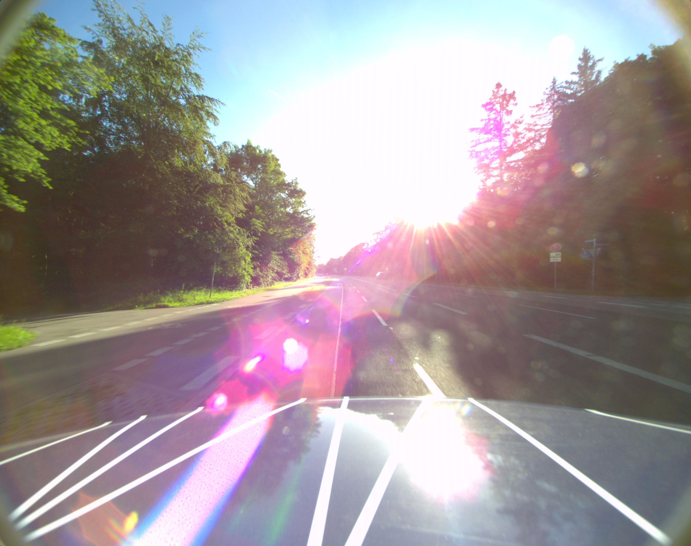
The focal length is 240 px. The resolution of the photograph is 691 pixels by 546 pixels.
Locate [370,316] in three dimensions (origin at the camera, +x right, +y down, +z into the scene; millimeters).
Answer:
(907, 1556, 9206)

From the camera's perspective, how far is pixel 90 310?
1157cm

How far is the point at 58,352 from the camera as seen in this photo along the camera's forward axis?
536 centimetres

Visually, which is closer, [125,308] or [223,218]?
[125,308]

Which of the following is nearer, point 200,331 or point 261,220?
point 200,331

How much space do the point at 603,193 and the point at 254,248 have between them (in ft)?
85.9

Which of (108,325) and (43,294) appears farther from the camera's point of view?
(43,294)

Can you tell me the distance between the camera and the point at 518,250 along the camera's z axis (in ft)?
70.8

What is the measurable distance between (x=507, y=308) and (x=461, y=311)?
6.83ft

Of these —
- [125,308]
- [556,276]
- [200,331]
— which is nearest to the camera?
[200,331]

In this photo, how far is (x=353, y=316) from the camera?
9.46m

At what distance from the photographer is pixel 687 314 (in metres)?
8.27

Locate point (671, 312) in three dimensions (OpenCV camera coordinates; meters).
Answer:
(11.28, 1.29, 8.44)

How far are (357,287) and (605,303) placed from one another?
17.9m

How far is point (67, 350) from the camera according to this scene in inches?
217

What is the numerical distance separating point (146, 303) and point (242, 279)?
7.73m

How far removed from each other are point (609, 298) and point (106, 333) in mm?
22553

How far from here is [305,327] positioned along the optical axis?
7724 mm

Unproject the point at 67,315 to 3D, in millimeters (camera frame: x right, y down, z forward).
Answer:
(-12415, 1762, 10774)

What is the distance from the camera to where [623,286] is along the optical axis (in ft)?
53.1

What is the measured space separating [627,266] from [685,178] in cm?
764

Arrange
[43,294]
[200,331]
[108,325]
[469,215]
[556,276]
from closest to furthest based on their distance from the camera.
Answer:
[200,331] → [108,325] → [43,294] → [556,276] → [469,215]

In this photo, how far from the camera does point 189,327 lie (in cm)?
773
